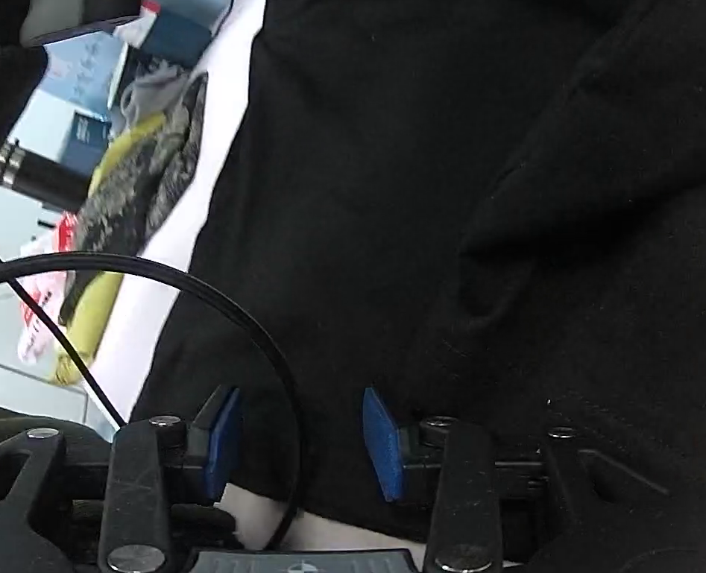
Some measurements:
**Measure the spot at [86, 80] to the spot at [651, 549], straight line.
[1] 1.207 metres [2] 2.135 metres [3] 3.775 metres [4] 6.676 metres**
1

**Measure the spot at [5, 247] to the spot at [7, 543], straight line.
[1] 4.622 metres [2] 1.544 metres [3] 2.672 metres**
3

**Measure the spot at [157, 230] to the spot at [567, 556], straight line.
[1] 0.517 metres [2] 0.957 metres**
1

